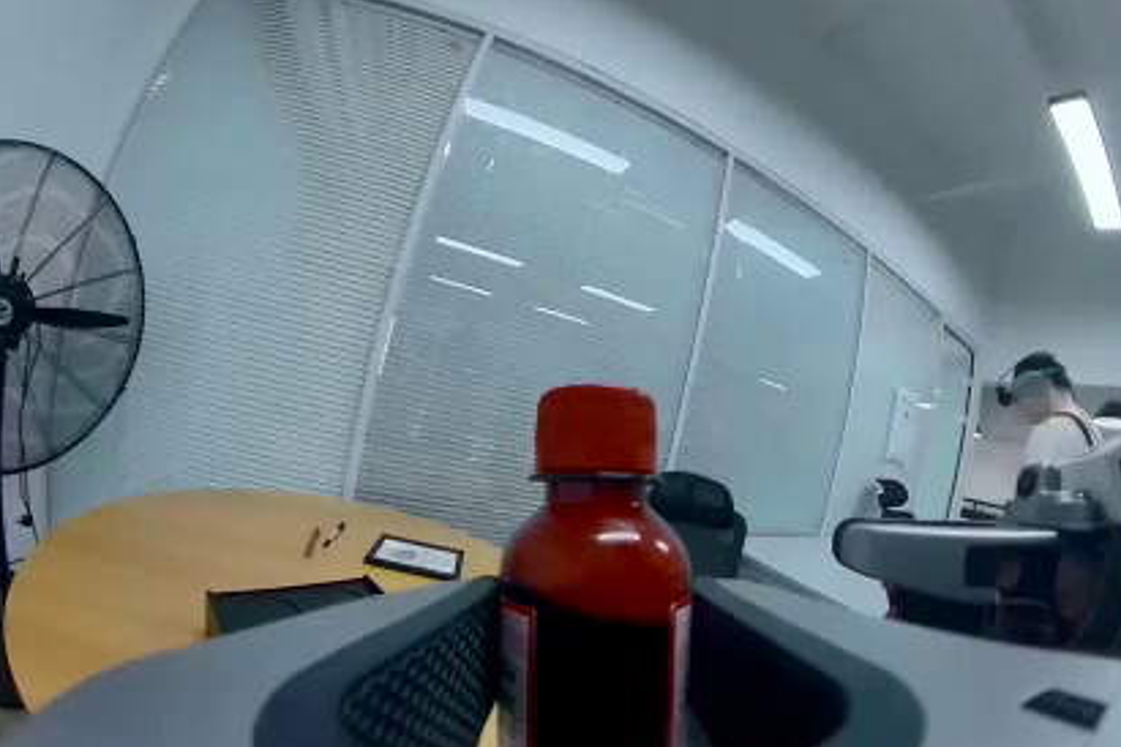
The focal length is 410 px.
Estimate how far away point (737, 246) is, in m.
1.605
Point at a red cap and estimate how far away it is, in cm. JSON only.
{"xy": [595, 429], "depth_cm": 8.4}
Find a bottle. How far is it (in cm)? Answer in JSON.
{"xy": [595, 573], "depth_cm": 7.5}
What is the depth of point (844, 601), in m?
1.037
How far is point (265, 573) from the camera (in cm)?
57.4
